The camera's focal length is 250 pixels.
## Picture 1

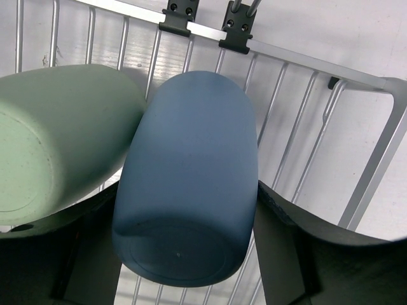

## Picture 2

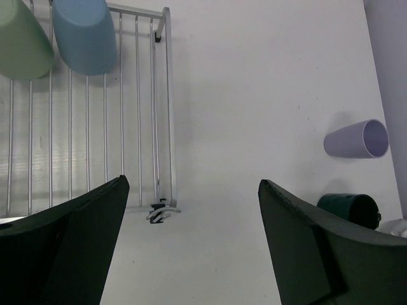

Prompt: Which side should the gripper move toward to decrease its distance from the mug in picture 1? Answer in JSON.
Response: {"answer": "left"}

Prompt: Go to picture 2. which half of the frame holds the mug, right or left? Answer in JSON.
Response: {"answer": "right"}

